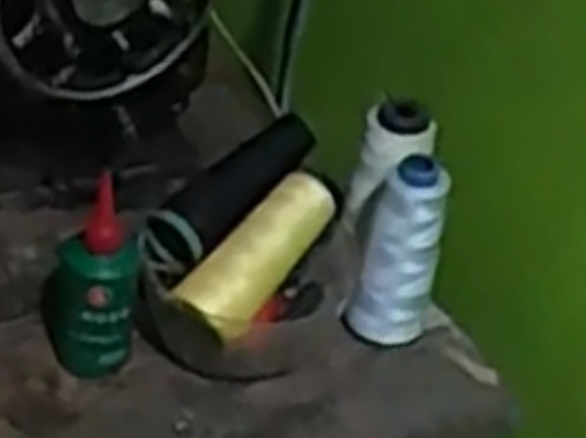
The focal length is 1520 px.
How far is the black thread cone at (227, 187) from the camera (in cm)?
86.0
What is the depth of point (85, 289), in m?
0.808
